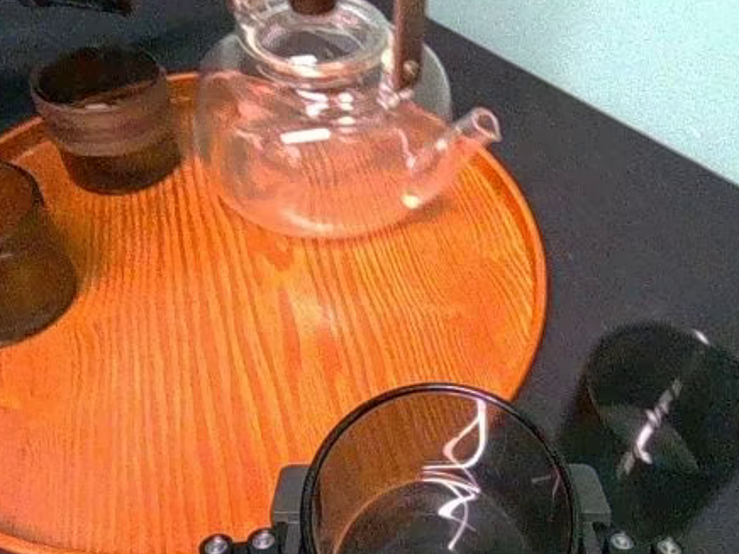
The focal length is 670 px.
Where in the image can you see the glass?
(441, 532)

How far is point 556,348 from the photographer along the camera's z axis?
0.320 meters

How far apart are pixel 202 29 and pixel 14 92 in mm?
147

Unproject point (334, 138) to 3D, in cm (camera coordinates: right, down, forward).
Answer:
(-1.6, -6.7, 32.3)

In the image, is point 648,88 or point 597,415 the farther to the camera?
point 648,88

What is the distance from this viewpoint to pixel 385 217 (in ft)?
1.135

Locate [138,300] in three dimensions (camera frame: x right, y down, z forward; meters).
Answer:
(-0.115, 0.012, 0.340)

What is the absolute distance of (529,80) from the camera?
0.491 meters

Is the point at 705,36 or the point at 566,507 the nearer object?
the point at 566,507

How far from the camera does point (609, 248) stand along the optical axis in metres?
0.368

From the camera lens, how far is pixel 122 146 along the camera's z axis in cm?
37.0

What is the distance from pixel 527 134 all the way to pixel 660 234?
0.116 meters

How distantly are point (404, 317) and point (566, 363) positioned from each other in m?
0.082

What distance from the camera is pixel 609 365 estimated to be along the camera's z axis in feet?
0.876

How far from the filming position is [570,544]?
0.158 meters

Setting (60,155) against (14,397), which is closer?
(14,397)

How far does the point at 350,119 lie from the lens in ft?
1.055

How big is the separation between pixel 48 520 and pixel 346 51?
0.241 metres
